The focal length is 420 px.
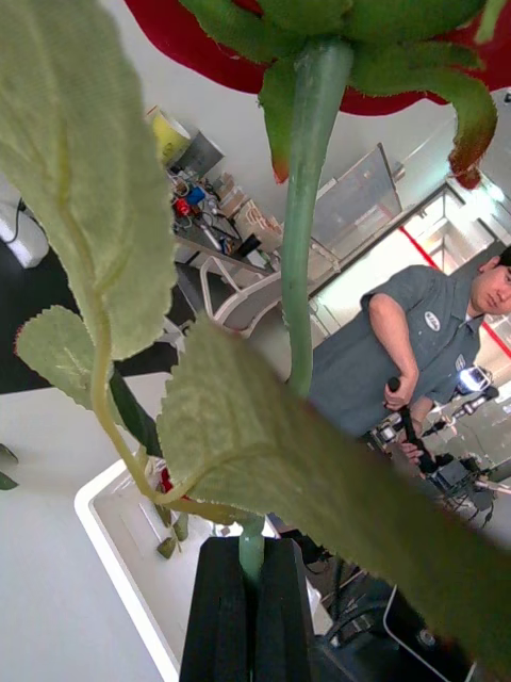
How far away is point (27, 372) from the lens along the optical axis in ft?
5.436

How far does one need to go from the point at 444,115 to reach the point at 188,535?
444.7 cm

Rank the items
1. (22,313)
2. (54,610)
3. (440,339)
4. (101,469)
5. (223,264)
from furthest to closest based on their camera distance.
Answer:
(223,264) → (22,313) → (440,339) → (101,469) → (54,610)

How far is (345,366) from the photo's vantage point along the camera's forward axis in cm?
140.9

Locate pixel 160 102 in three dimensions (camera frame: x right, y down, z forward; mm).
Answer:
(-477, -1224, 2125)

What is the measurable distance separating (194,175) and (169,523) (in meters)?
2.155

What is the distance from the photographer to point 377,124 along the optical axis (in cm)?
340.3

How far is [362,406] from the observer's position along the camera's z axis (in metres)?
1.425

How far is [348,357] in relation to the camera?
1.406 metres

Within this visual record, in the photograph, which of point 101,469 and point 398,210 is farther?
point 398,210

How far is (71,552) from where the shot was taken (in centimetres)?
56.8

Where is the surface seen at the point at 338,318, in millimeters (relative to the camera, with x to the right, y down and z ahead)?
(1186, -324, 5857)

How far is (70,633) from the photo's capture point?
19.84 inches

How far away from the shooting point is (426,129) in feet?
12.895

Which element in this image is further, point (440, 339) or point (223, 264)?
point (223, 264)

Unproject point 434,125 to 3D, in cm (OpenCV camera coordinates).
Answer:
(173.3, -206.3, 394.6)

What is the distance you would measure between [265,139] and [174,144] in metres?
0.872

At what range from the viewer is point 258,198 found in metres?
3.352

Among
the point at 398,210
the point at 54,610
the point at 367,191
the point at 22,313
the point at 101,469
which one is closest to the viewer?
the point at 54,610

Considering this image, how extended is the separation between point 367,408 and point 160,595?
98.0 cm

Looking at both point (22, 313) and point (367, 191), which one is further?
point (367, 191)

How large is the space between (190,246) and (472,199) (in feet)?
14.800

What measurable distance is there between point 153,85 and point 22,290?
1.176 metres
